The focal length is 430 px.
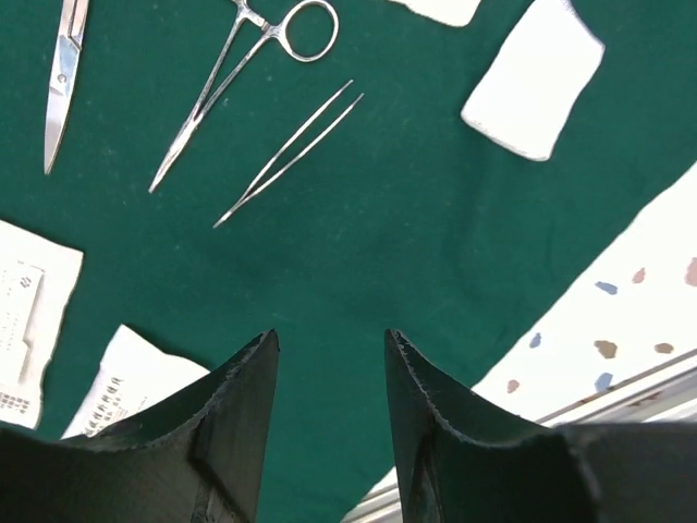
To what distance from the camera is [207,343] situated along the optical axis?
250 mm

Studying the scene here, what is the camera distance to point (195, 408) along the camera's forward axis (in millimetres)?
82

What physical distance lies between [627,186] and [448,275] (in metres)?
0.11

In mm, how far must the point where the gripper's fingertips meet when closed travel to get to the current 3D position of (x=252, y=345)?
33

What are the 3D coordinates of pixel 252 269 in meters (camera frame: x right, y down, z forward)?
(-0.057, 0.003, 0.236)

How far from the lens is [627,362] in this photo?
27.4 cm

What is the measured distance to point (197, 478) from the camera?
6.5 centimetres

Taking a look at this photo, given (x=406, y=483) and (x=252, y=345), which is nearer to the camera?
(x=406, y=483)

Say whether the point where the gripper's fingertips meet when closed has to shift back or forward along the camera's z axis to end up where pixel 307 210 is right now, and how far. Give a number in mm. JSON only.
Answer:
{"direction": "forward", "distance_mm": 77}

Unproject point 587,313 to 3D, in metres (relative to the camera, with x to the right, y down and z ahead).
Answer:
(0.143, 0.030, 0.260)

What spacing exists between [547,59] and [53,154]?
0.24 meters

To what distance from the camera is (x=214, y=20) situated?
0.632 feet

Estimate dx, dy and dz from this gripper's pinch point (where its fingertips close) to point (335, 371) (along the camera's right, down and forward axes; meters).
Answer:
(-0.004, 0.041, 0.112)

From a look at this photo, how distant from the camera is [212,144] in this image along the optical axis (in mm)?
212

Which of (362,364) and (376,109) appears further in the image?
(362,364)

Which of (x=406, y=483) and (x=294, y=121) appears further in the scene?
(x=294, y=121)

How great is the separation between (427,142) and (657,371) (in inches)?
8.65

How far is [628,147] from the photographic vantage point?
22.1cm

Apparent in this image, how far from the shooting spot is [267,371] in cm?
12.4

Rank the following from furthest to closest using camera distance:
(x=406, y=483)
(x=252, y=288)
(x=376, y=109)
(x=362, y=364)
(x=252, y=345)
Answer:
(x=362, y=364) → (x=252, y=288) → (x=376, y=109) → (x=252, y=345) → (x=406, y=483)

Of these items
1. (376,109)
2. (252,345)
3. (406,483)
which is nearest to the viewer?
(406,483)

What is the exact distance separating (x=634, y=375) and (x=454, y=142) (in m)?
0.20

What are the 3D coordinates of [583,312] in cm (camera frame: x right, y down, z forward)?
(14.0, 2.9, 25.9)

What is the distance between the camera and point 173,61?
19.8 centimetres

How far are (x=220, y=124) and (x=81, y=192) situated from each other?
3.21 inches

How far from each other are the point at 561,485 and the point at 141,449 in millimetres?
44

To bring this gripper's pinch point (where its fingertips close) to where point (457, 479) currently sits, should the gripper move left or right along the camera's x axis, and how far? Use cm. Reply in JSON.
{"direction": "right", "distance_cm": 2.1}
